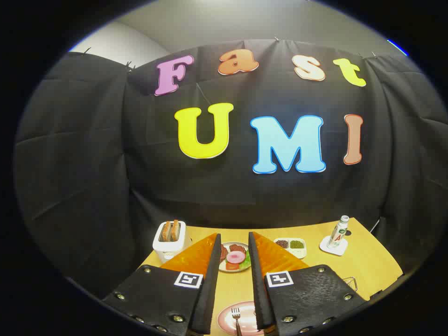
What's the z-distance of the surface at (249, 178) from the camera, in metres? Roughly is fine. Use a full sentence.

The range from the camera to the surface at (249, 178) is 0.74 metres.

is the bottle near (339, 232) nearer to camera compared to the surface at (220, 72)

yes

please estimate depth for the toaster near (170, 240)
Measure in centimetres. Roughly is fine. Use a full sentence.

From where the picture was taken, the toaster near (170, 240) is about 47 centimetres away.

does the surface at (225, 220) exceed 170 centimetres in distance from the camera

no

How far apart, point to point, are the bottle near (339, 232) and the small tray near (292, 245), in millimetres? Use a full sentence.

The small tray near (292, 245) lies at a distance from the bottle near (339, 232) of about 231 millimetres.

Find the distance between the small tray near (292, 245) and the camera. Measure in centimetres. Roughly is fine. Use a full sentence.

The small tray near (292, 245) appears at a camera distance of 57 centimetres.

